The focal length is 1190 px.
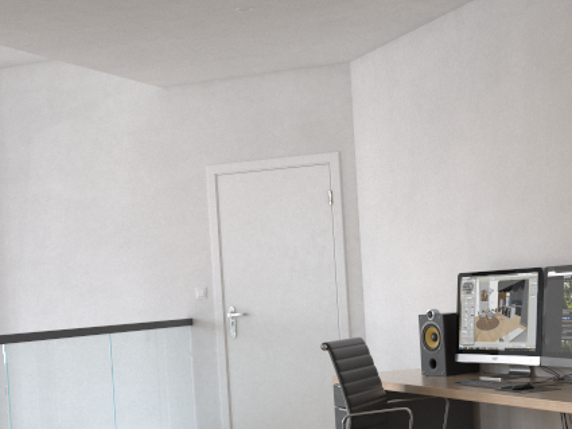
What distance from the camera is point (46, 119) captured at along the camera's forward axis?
878cm

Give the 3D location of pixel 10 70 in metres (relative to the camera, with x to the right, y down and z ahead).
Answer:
(-2.01, -1.04, 8.92)

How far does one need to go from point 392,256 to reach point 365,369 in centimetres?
163

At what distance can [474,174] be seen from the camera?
20.8 ft

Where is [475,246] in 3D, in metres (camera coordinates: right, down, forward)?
(1.01, 0.17, 6.33)

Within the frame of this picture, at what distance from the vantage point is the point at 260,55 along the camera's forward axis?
7.46 meters

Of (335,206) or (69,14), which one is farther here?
(335,206)

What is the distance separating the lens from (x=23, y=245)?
8.83m

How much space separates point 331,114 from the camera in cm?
785

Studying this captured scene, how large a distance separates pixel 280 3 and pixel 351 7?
40 cm

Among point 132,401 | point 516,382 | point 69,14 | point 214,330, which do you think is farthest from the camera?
point 214,330

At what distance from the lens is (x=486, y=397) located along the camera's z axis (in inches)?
200

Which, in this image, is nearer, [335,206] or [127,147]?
[335,206]

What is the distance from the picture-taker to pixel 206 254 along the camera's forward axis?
8196 mm

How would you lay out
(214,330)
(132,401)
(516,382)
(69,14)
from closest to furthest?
(516,382), (69,14), (132,401), (214,330)

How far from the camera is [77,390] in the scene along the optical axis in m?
6.96

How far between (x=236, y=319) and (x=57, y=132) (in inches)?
76.7

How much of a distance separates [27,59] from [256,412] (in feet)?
9.86

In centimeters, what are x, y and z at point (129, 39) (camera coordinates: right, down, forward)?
(-87, -97, 682)

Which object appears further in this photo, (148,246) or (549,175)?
(148,246)

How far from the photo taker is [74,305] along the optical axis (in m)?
8.63

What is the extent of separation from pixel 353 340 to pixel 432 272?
1.16 metres

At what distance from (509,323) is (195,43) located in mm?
2542
